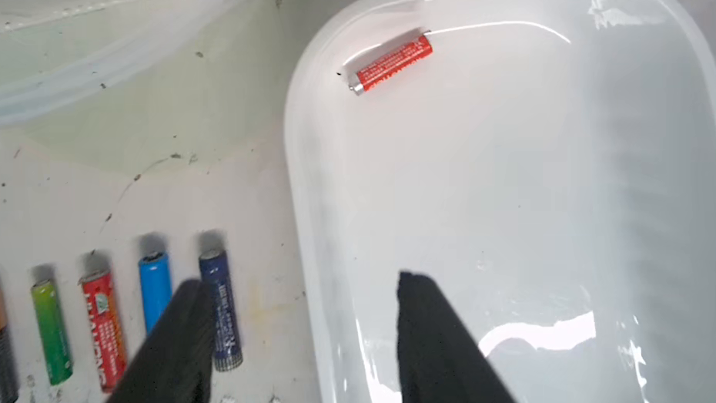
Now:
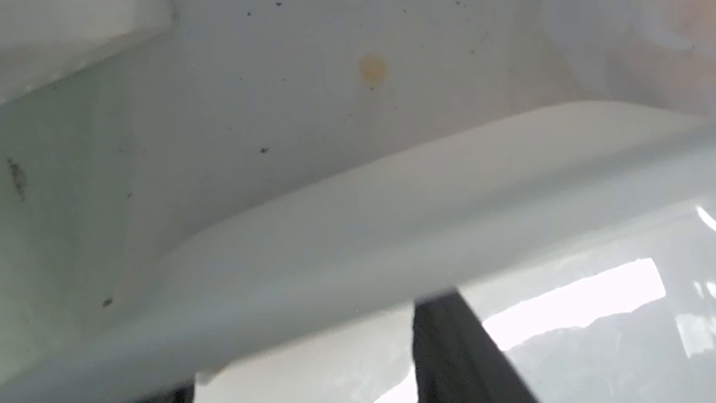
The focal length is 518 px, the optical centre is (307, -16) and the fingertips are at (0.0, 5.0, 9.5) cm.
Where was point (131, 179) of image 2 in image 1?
[330, 7]
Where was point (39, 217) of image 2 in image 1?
[285, 17]
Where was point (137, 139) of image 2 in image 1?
out of view
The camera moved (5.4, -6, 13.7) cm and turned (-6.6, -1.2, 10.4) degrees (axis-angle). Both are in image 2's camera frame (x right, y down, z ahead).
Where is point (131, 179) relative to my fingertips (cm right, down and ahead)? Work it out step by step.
In image 1: (330, 7)
Lens distortion: small
Corrected for the turn = (330, 7) rotated by (6.6, 1.2, -10.4) degrees = (339, -58)
Shift in y = -58 − 179 = -237 px
Pixels from centre = -58 − (-16) = -42 px
Depth = (focal length × move down − pixels from centre × move ahead) / shift = (518 × (-6) − (-42) × 13.7) / (-237) = (-3108 − (-575.4)) / (-237) = -2532.6 / (-237) = 10.7 cm
Right of the camera ≈ -3.6 cm
Down from the camera ≈ 3.8 cm
Offset = (right, down, depth) − fingertips = (-3.6, 3.8, 10.7) − (0.0, 5.0, 9.5) = (-3.6, -1.2, 1.2) cm
Between the fingers? no
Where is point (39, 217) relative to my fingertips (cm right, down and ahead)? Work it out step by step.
In image 1: (285, 17)
Lens distortion: small
Corrected for the turn = (285, 17) rotated by (6.6, 1.2, -10.4) degrees = (297, -40)
Shift in x = 297 − 39 = 258 px
Pixels from centre = 297 − 307 = -10 px
Depth = (focal length × move right − pixels from centre × move ahead) / shift = (518 × 5.4 − (-10) × 13.7) / 258 = (2797.2 − (-137)) / 258 = 2934.2 / 258 = 11.4 cm
Right of the camera ≈ -5.9 cm
Down from the camera ≈ 4.8 cm
Offset = (right, down, depth) − fingertips = (-5.9, 4.8, 11.4) − (0.0, 5.0, 9.5) = (-5.9, -0.2, 1.9) cm
Between the fingers? no
